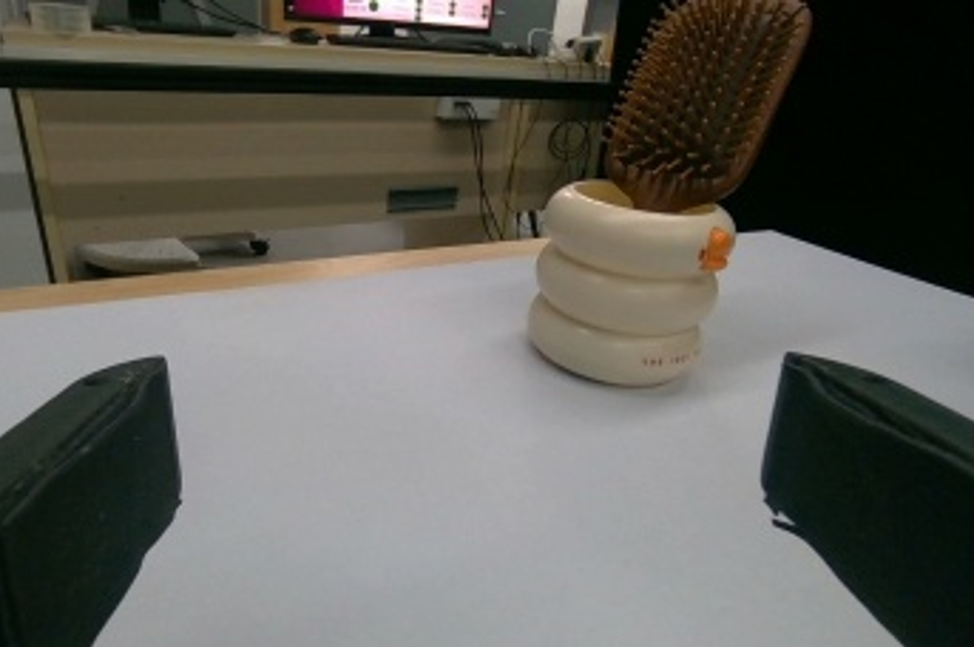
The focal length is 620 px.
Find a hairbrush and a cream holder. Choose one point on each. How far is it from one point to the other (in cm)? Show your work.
Hairbrush: pixel (722, 46), depth ≈ 33.1 cm
Cream holder: pixel (631, 262), depth ≈ 31.3 cm
Difference across the image ≈ 13.2 cm
Depth difference = 33.1 − 31.3 = 1.8 cm
Distance = √(difference across the image² + depth difference²) = √(13.2² + 1.8²) = 13.3 cm
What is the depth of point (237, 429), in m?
0.288
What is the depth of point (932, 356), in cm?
41.6
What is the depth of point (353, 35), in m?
1.696
